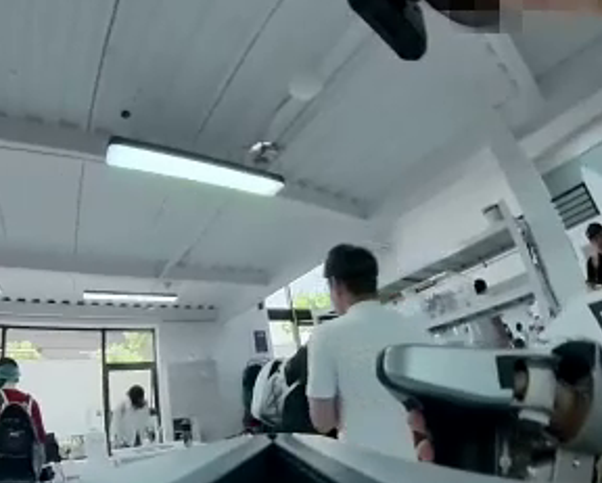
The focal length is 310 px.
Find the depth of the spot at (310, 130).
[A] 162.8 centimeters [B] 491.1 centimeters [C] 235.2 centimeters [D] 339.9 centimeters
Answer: [C] 235.2 centimeters
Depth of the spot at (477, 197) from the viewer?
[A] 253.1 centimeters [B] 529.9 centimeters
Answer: [B] 529.9 centimeters
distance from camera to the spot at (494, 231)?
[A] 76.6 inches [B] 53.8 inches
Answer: [A] 76.6 inches
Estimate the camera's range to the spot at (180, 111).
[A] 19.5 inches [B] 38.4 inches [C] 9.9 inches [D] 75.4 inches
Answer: [D] 75.4 inches
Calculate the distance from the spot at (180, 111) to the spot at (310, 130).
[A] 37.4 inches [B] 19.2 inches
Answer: [A] 37.4 inches
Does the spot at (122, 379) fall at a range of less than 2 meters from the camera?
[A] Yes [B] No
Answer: [B] No
